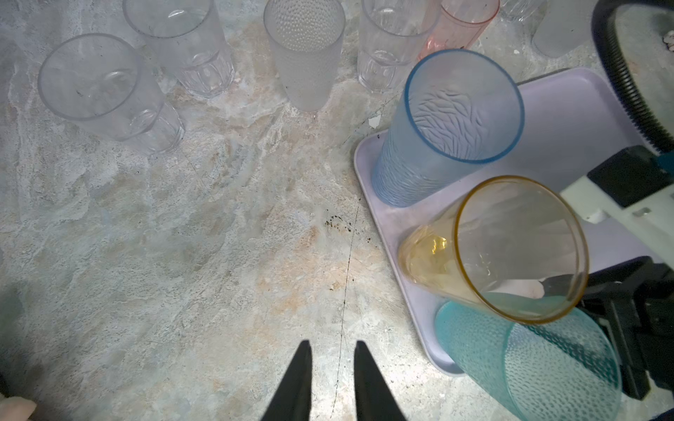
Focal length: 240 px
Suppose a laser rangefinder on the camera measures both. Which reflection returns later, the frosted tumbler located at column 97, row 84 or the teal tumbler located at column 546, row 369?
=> the frosted tumbler
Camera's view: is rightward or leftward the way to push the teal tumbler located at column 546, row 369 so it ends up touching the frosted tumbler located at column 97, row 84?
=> leftward
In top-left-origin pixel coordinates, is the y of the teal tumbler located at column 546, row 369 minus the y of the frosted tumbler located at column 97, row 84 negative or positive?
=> positive
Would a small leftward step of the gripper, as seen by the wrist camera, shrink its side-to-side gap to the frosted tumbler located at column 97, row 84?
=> yes
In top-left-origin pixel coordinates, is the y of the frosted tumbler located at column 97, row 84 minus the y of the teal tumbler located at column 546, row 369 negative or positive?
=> negative
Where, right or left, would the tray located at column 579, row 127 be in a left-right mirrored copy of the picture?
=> left
